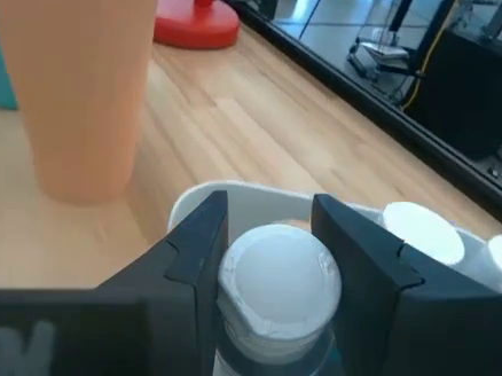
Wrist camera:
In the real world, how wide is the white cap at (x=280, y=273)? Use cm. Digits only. 2.6
